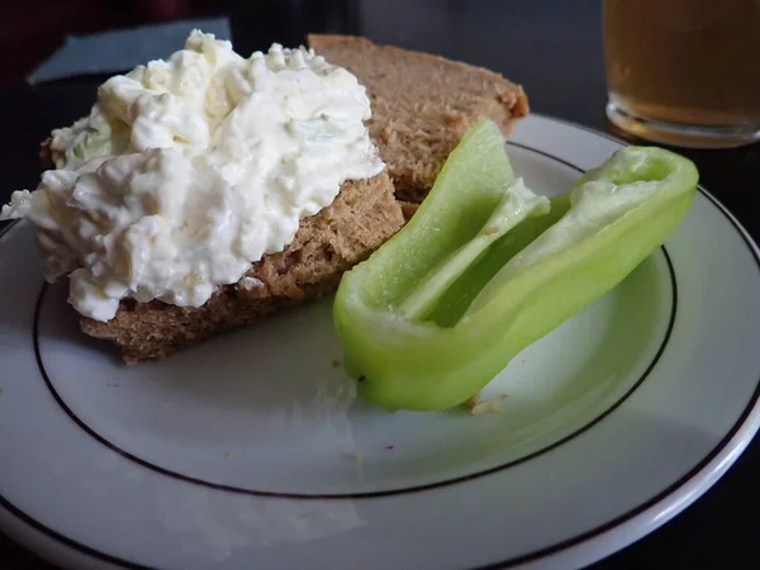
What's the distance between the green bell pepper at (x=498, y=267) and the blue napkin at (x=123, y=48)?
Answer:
23.3 centimeters
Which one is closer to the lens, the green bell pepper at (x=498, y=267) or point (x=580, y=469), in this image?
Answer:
Point (x=580, y=469)
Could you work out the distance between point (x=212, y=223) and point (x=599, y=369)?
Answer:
9.9 centimeters
